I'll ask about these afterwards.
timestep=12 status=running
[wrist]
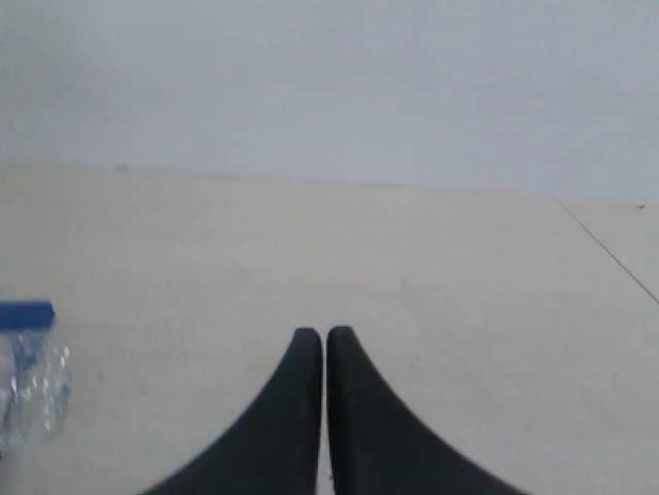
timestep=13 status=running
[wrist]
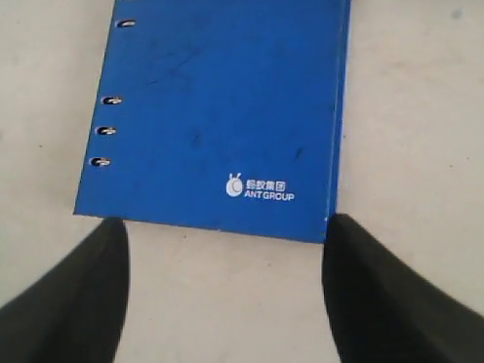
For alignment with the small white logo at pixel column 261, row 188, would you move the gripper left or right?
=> Easy: right.
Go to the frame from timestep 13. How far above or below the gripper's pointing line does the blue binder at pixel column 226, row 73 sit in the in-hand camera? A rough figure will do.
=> Target offset 5mm up.
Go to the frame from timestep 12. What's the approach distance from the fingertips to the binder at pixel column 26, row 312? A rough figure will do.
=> Estimated 262mm.
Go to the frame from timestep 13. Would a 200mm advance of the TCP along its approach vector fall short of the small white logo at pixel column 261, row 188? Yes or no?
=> No
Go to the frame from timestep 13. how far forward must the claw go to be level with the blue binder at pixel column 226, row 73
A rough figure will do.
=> About 154mm along the axis.
